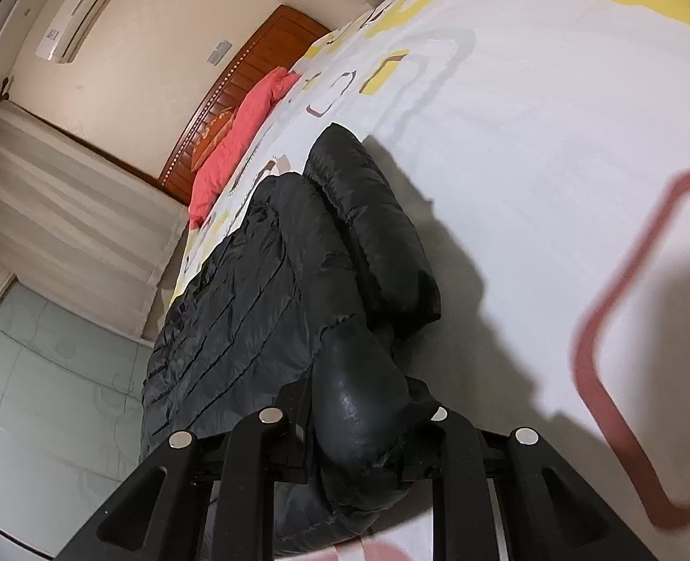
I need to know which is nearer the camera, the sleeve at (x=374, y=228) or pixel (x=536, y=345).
pixel (x=536, y=345)
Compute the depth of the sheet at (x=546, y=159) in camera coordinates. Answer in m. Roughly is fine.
0.11
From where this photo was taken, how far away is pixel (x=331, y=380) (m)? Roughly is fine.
0.08
